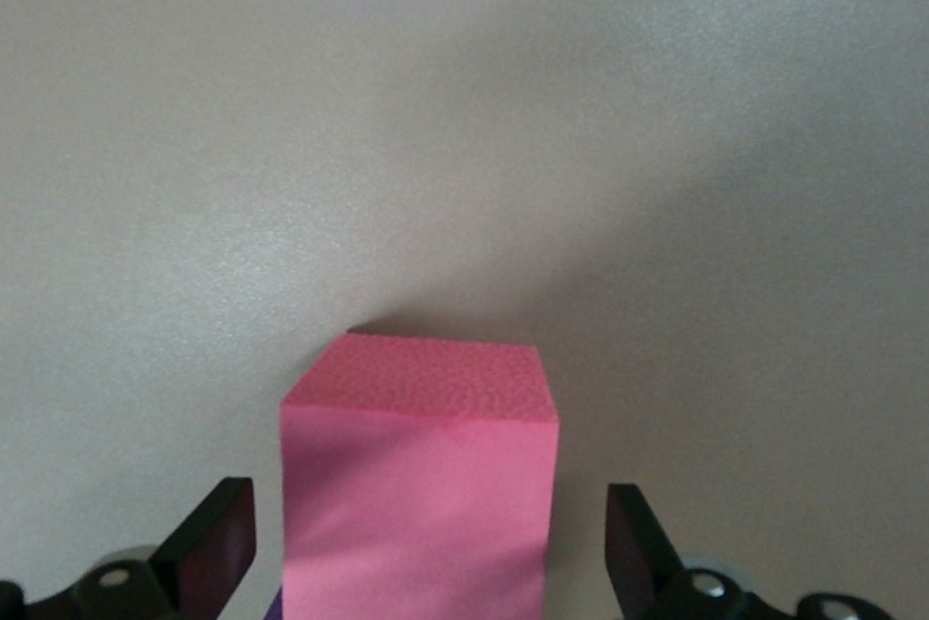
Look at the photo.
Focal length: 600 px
Image up/down needed from the gripper axis for the pink block located at x=421, y=504 = up
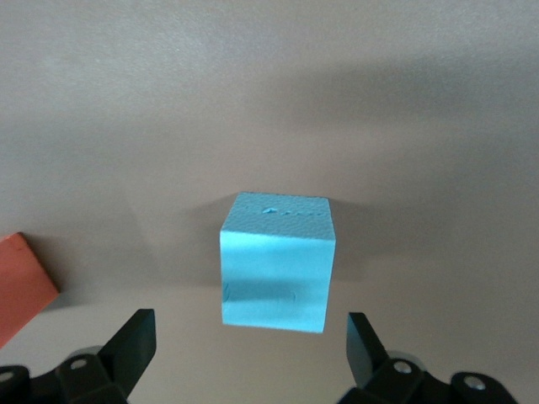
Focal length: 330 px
Image up/down needed from the gripper axis for the loose light blue cube located at x=278, y=269 = up
